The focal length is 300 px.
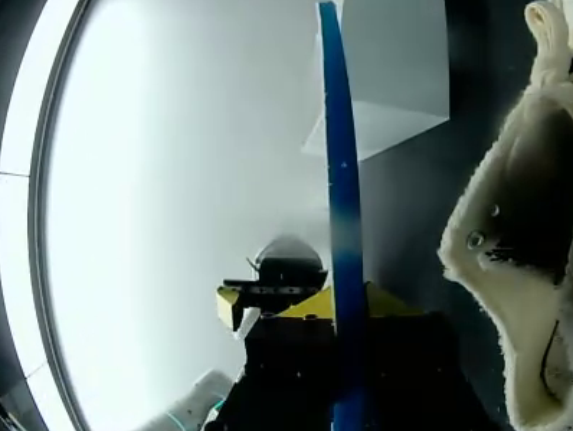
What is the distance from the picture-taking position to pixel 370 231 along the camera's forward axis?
57.5 cm

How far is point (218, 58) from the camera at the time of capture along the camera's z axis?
1.47m

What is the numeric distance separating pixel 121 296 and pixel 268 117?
51.24 inches

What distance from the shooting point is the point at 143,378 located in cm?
153.6

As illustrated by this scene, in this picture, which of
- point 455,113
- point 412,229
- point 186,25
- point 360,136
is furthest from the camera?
point 186,25

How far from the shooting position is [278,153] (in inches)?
59.56

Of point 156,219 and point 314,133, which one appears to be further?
point 156,219

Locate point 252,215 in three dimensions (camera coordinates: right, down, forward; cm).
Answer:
(-17.1, 0.2, 153.2)

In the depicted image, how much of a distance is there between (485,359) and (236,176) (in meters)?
1.42

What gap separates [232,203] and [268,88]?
61.7cm

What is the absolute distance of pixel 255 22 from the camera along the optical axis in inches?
57.41

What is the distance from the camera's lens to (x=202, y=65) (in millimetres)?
1476

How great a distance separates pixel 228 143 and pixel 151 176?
1.509ft

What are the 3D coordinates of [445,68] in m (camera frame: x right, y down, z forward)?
(0.184, -0.174, 0.294)

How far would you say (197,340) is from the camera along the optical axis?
1.54 m

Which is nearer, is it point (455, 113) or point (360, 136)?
point (455, 113)

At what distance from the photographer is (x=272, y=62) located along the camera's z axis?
4.850 feet

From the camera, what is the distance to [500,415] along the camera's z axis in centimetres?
16.8

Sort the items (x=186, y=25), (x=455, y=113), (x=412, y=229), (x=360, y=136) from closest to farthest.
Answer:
(x=455, y=113)
(x=412, y=229)
(x=360, y=136)
(x=186, y=25)

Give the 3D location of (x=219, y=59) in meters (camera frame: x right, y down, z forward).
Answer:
(-0.401, -0.815, 1.474)

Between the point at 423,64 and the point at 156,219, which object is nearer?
the point at 423,64

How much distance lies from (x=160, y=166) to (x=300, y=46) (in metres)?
0.98

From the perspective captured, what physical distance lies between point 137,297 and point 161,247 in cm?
34.6
